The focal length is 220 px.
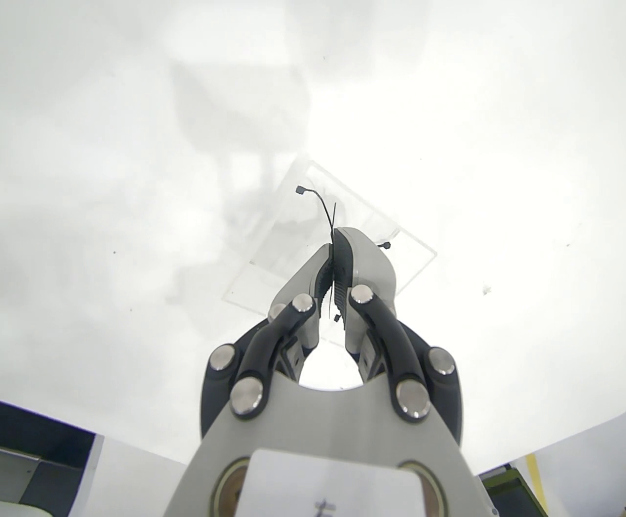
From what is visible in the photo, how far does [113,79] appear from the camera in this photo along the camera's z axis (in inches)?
4.35

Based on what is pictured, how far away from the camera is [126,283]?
15.9 cm

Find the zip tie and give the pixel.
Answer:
[334,215]

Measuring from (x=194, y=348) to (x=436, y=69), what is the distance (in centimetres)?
27.7

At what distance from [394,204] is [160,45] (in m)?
0.158

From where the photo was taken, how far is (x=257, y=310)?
0.608 feet

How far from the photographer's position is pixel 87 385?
0.640 feet

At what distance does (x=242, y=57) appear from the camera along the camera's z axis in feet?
0.374

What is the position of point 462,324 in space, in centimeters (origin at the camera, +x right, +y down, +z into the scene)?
(13.6, 8.7, 22.6)

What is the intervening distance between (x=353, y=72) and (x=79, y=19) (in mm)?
133

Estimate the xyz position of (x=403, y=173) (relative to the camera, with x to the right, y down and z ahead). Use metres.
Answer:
(0.050, -0.048, 0.151)

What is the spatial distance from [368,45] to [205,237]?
0.505 feet

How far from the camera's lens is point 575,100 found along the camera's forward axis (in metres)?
0.146

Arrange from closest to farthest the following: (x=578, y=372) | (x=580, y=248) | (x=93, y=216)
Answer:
(x=93, y=216), (x=580, y=248), (x=578, y=372)

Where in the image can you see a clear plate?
(368,208)

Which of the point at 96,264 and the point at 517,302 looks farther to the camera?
the point at 517,302

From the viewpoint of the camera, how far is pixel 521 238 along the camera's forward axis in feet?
0.615

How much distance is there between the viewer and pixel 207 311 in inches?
7.05

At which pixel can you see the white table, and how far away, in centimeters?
[122,196], 13.4 centimeters

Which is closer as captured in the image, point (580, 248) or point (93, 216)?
point (93, 216)
